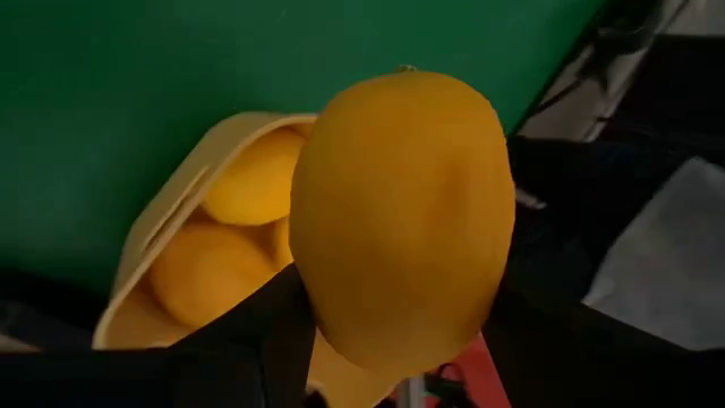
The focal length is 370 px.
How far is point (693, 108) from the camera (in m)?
1.924
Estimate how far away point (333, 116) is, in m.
0.076
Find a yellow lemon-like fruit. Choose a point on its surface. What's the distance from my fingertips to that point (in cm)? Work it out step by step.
Where the fingertips would meet: at (399, 271), depth ~ 11.0 cm
Yellow lemon-like fruit: at (401, 217), depth ~ 7.0 cm
Forward = object depth - fingertip depth = 7.0 - 11.0 = -4.0 cm
Right of the fingertips ~ -0.3 cm
Down from the fingertips ~ -1.7 cm
Straight-line distance = sqrt(forward**2 + right**2 + down**2) = sqrt((-4.0)**2 + (-0.3)**2 + (-1.7)**2) = 4.4 cm
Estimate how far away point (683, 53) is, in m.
2.029
